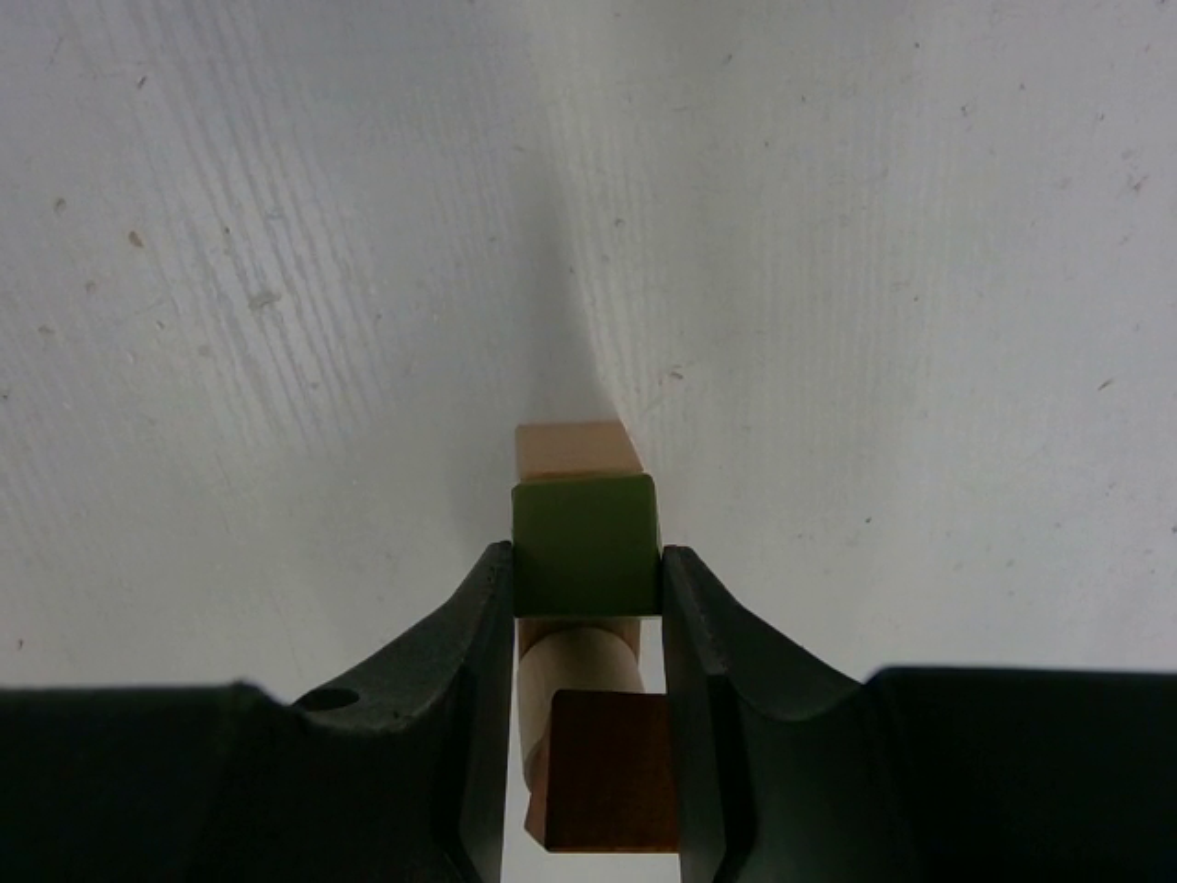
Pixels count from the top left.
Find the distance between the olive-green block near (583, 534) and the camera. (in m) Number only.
0.143
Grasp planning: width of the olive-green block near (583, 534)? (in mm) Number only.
28
